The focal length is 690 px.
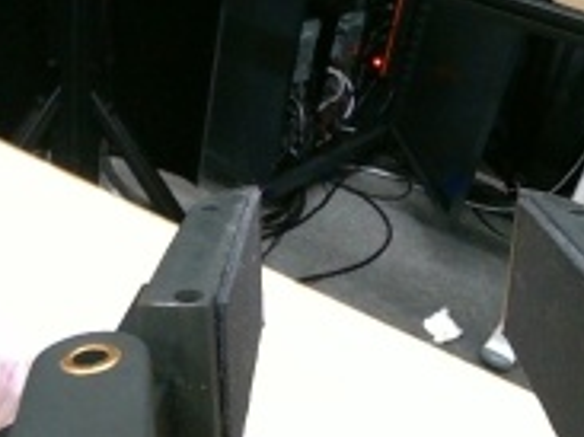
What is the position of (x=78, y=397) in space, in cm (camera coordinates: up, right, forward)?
(-1.7, -2.0, 6.5)

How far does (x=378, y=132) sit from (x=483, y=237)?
0.48 meters

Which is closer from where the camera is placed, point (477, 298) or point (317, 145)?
point (477, 298)

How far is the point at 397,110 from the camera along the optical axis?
83.45 inches

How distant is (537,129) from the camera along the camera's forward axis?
194.3cm

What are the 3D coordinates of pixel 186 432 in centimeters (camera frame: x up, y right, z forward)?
(-2.4, -1.2, 7.8)

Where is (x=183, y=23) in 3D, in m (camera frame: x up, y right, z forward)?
(0.418, -0.230, 1.504)

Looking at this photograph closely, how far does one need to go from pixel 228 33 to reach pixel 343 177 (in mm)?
630

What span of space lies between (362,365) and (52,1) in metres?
1.22

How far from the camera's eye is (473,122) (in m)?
1.56

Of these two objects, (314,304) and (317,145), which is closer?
(314,304)

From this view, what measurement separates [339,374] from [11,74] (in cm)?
124.3

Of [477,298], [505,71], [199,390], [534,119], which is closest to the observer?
[199,390]

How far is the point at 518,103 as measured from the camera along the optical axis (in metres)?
1.96

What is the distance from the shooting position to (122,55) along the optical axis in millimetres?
1593

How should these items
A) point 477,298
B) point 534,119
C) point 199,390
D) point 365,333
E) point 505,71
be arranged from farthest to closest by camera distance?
point 534,119, point 477,298, point 505,71, point 365,333, point 199,390

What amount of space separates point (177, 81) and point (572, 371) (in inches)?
61.71

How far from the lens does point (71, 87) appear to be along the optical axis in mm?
1481

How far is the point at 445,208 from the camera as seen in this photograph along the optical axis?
1665mm

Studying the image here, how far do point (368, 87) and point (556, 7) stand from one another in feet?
3.76

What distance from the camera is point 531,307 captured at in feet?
0.32

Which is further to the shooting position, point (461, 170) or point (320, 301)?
point (461, 170)

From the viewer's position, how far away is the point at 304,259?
5.407 ft
